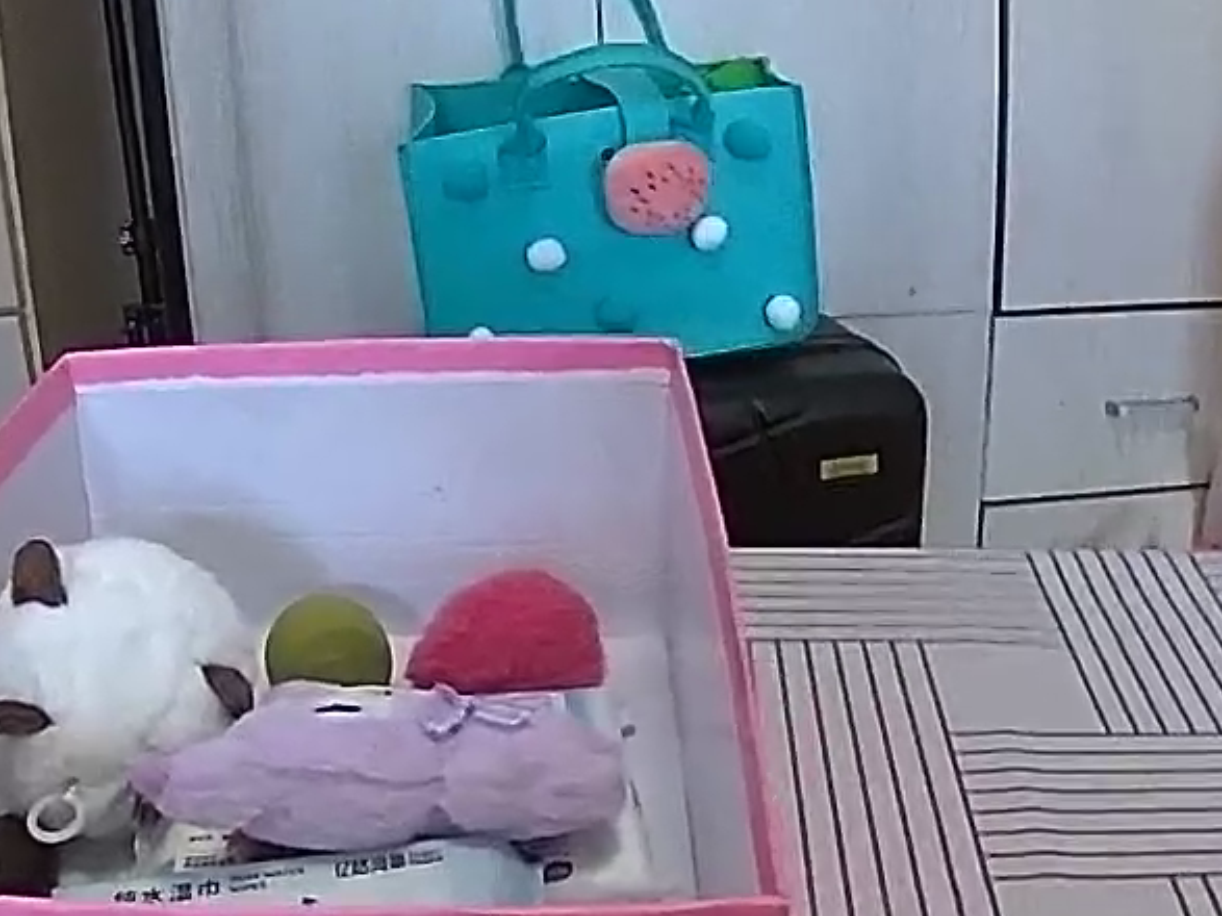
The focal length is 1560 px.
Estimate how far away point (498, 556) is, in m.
0.519
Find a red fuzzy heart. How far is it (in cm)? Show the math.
Pixel: (517, 629)
Edges: (421, 638), (599, 626)
Span in the image = √((599 − 421)² + (638 − 626)²) = 178 px
True span ≈ 5.5 cm
Depth = focal length × true span / span in the image = 1560 × 5.5 / 178 = 48.2 cm
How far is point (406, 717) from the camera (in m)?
0.383
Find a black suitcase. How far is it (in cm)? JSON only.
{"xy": [817, 431], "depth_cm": 111.5}
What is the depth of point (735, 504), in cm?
112.9
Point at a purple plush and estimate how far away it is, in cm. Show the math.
Pixel: (319, 769)
Edges: (138, 768), (623, 768)
Span in the image = 623 − 138 = 485 px
True span ≈ 11.6 cm
Depth = focal length × true span / span in the image = 1560 × 11.6 / 485 = 37.3 cm
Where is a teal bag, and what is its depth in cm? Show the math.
Pixel: (621, 188)
Edges: (413, 123), (806, 123)
Span in the image = 806 − 413 = 393 px
True span ≈ 28.5 cm
Depth = focal length × true span / span in the image = 1560 × 28.5 / 393 = 113.1 cm
